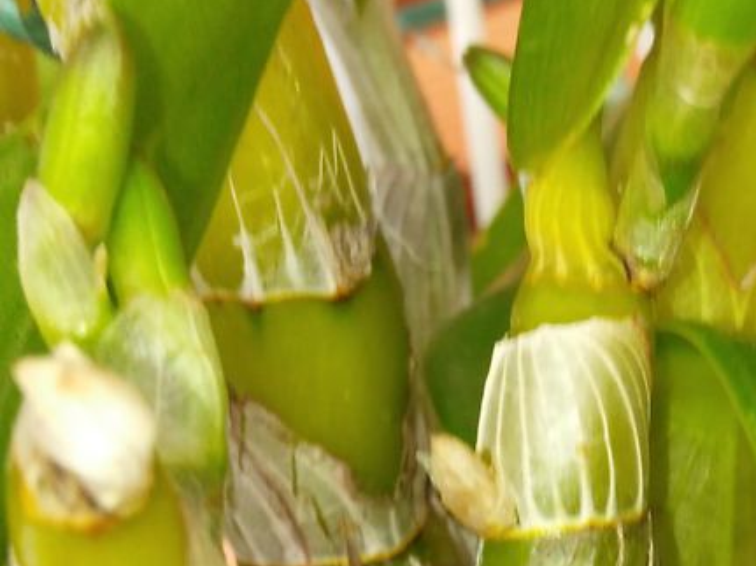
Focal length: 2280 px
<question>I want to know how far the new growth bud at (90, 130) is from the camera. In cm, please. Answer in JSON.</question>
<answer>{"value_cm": 18.6}</answer>
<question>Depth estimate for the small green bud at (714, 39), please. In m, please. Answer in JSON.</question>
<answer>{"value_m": 0.209}</answer>
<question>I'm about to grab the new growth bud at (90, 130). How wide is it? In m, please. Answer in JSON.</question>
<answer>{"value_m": 0.007}</answer>
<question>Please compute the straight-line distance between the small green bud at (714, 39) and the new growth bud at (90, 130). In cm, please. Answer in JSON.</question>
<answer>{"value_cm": 5.9}</answer>
